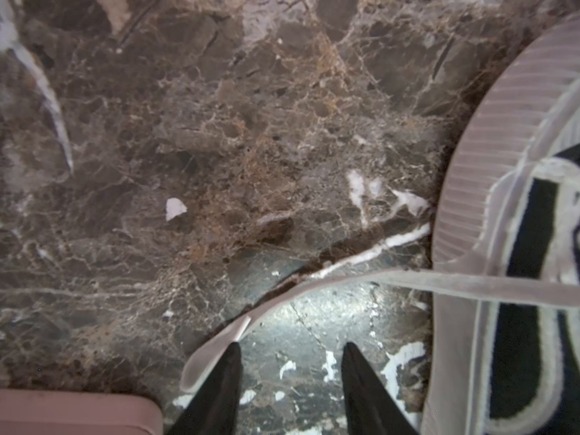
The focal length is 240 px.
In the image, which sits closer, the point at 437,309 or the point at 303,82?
the point at 303,82

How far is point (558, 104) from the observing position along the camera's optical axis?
0.262 ft

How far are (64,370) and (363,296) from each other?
16.1cm

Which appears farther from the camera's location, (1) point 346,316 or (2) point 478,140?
(1) point 346,316

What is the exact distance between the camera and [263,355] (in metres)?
0.135

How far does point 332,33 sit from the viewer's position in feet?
0.326

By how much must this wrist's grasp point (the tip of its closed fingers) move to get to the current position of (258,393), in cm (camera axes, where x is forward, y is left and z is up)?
(4.7, 1.7, -4.4)

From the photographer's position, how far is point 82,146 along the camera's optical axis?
0.333ft

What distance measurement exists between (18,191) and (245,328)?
11.6cm

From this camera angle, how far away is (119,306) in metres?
0.121

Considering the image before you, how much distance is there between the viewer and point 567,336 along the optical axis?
0.086 meters

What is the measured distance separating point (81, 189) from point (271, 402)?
0.144 m

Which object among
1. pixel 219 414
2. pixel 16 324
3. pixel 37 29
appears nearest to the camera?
pixel 219 414

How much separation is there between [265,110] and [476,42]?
0.313 feet

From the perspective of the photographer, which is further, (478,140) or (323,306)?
(323,306)

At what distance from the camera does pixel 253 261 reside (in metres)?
0.121

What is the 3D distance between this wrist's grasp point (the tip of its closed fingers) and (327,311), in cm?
4.3

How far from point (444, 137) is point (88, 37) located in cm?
15.3

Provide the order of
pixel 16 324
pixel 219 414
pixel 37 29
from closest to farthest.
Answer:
pixel 219 414
pixel 37 29
pixel 16 324

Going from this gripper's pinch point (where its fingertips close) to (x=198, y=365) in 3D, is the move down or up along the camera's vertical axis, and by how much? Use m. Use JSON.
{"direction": "down", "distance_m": 0.024}

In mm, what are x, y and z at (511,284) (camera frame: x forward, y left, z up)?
(91, -83, -23)

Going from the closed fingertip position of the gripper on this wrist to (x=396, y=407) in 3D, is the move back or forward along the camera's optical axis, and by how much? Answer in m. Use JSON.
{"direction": "back", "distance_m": 0.030}

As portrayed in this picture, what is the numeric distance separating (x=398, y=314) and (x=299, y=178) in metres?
0.091

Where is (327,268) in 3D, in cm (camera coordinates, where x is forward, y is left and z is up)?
(12.5, -1.9, -2.4)

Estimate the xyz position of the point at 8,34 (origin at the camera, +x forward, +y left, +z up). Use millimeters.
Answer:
(90, 105, 64)

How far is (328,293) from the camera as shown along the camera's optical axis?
12.9 centimetres

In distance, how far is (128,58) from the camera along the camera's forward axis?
3.76 inches
